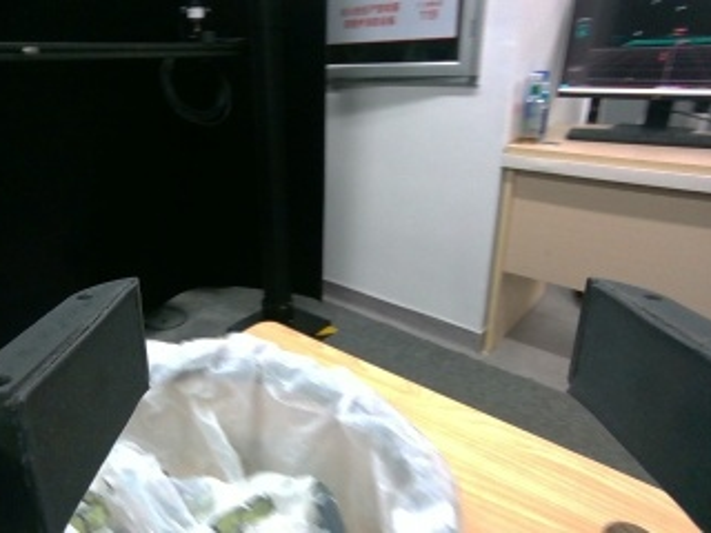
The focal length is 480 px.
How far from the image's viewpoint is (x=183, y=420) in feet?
0.82

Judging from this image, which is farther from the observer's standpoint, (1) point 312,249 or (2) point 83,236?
(1) point 312,249

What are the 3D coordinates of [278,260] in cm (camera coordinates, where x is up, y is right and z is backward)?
(2.0, -27.6, -170.7)

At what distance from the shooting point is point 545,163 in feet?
4.62

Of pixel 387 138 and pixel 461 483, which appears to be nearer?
pixel 461 483

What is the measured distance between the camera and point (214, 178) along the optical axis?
159.0 centimetres

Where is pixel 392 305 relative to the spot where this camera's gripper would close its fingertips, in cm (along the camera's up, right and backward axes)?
(-14.4, 13.7, -178.0)

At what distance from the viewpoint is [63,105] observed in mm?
1170

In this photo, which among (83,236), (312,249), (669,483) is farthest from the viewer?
(312,249)

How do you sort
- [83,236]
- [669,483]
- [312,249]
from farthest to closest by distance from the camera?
[312,249] → [83,236] → [669,483]

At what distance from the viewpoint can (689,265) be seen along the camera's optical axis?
1298 millimetres

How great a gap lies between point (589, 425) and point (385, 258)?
2.807 feet

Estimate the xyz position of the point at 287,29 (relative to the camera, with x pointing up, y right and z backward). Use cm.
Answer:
(72.8, -21.1, -146.6)

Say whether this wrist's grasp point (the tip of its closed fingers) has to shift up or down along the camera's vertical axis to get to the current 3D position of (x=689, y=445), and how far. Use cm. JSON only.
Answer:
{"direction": "down", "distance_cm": 2.0}

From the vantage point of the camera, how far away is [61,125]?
117.7 cm

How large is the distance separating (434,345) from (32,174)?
4.436 ft

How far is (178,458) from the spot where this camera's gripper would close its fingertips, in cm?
19.7

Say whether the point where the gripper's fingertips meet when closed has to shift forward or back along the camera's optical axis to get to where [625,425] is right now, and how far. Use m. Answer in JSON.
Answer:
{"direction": "back", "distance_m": 0.026}

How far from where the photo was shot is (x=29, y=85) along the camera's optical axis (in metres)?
1.10

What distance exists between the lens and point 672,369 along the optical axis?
76 mm

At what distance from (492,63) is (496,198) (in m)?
0.39

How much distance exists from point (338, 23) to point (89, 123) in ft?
2.80

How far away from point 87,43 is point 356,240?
1.12 metres

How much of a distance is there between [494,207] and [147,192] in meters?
1.07

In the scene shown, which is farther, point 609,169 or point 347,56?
point 347,56

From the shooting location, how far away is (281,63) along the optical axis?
4.887ft

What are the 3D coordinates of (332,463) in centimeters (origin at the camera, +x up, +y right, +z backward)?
(-9.1, -1.1, -22.2)
